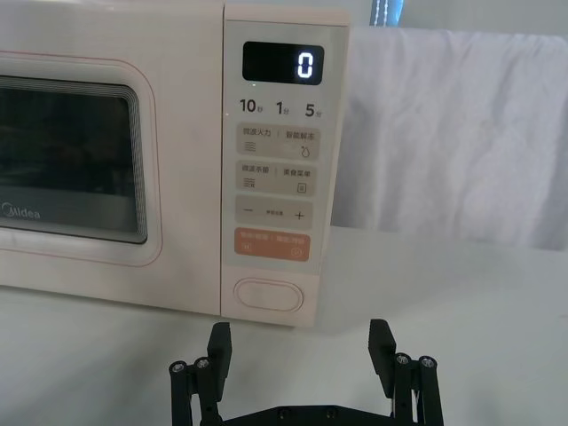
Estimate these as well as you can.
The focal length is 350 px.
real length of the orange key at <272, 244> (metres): 0.058
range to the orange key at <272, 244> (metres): 0.270
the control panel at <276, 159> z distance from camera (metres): 0.247
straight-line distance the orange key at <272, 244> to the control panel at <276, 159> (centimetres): 6.6
